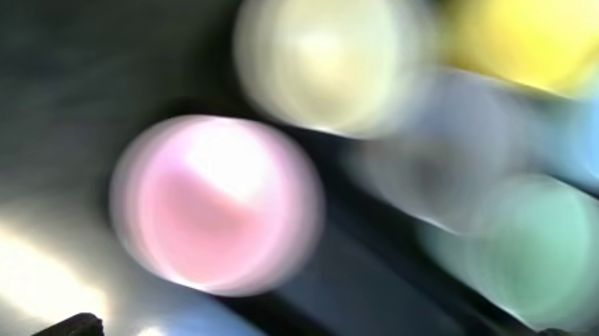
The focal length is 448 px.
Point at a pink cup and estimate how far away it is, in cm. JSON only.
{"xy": [218, 206], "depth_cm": 21.5}
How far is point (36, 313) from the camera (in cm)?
26.1
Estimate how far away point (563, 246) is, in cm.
24.4
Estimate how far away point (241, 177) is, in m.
0.211
